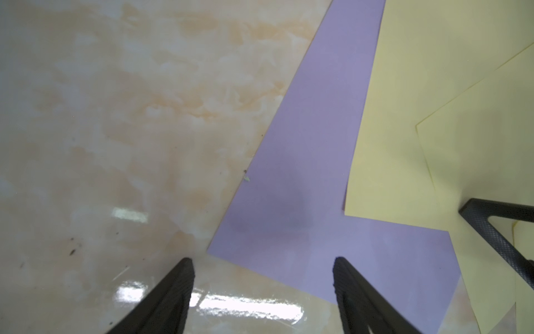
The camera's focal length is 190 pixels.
<question>Where is the purple sheet near (284, 232) left-right relative to the gripper fingers, and how far in cm? A rough figure will do. Don't use digits.</question>
<answer>right one centimetre</answer>
<question>The purple sheet near (284, 232): how far in front of the fingers, along the direction the hand points in cm? A rough figure will do. Don't use digits.</question>
<answer>two centimetres</answer>
